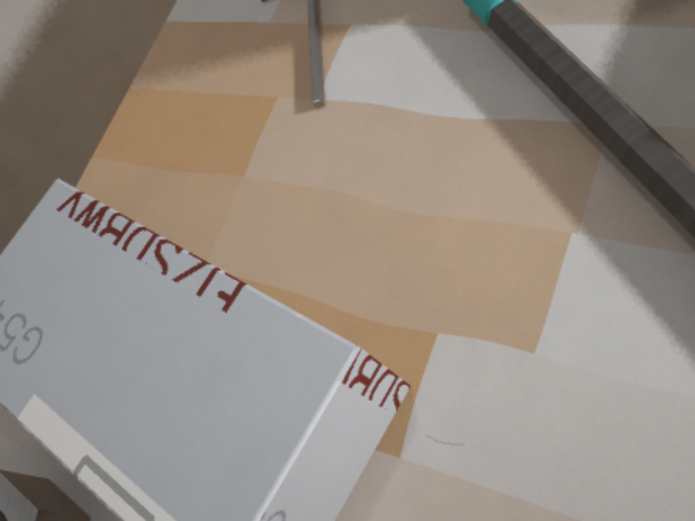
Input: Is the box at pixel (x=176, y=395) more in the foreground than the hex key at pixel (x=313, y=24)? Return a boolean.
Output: True
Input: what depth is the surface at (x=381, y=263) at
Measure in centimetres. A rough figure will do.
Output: 17 centimetres.
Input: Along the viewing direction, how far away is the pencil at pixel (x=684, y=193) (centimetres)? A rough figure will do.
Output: Close to 14 centimetres.
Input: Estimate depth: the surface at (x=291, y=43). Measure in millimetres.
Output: Estimated at 219 millimetres.
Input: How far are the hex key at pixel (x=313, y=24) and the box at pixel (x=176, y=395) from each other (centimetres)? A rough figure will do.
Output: I'd say 12 centimetres.
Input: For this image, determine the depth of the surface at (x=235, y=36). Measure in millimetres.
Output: It's roughly 231 millimetres from the lens.
